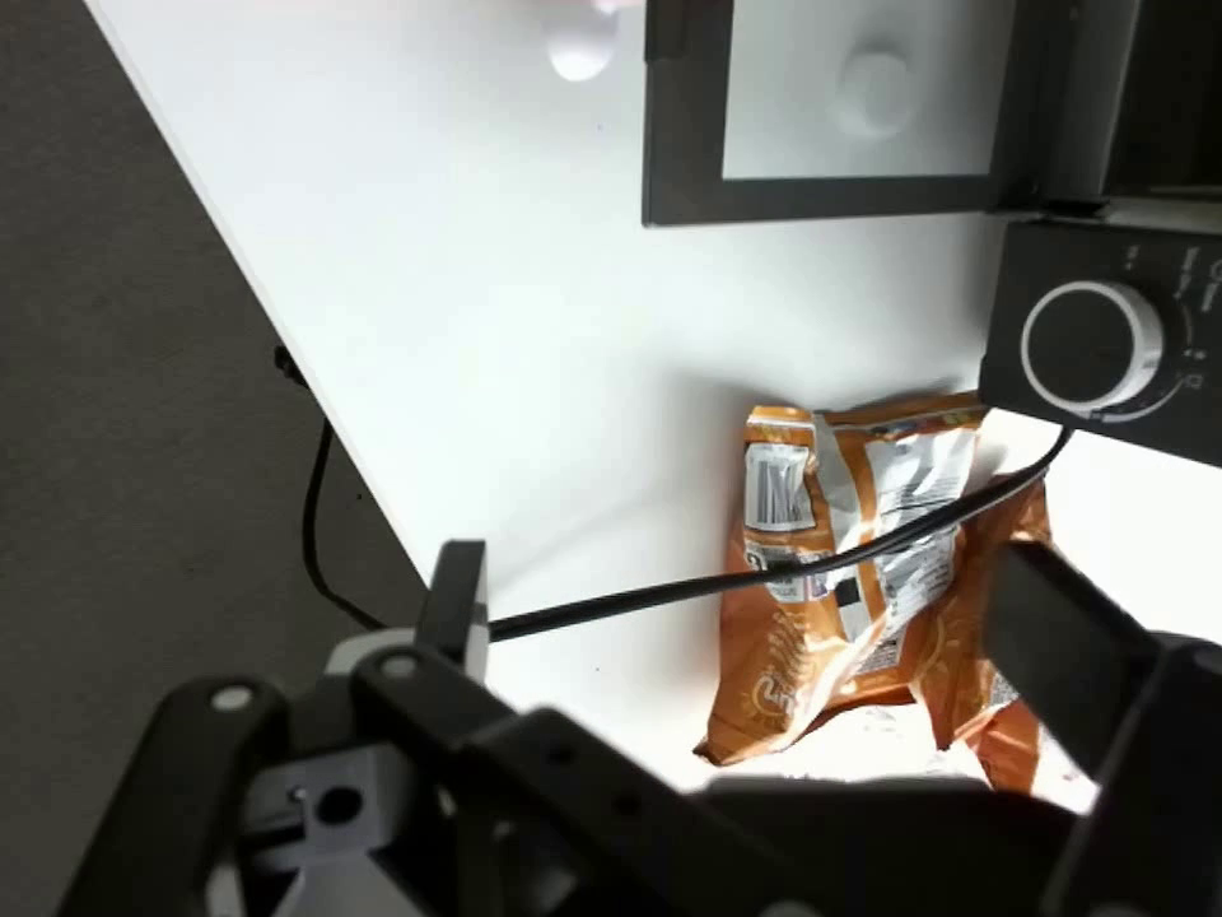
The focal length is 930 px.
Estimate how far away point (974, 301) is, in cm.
37.3
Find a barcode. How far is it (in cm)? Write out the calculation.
Location: (778, 511)
Edge pixels: (779, 443), (779, 530)
Apparent span = 530 − 443 = 87 px
Real span ≈ 3.1 cm
Depth = focal length × real span ÷ apparent span = 930 × 3.1 ÷ 87 = 33.1 cm
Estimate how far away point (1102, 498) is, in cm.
44.2
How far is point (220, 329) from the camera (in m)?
1.004
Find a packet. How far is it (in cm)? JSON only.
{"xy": [850, 469], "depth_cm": 34.7}
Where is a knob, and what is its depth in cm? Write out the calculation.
Location: (1095, 333)
Edge pixels: (1021, 347), (1162, 347)
Apparent span = 1162 − 1021 = 141 px
Real span ≈ 4.5 cm
Depth = focal length × real span ÷ apparent span = 930 × 4.5 ÷ 141 = 29.7 cm
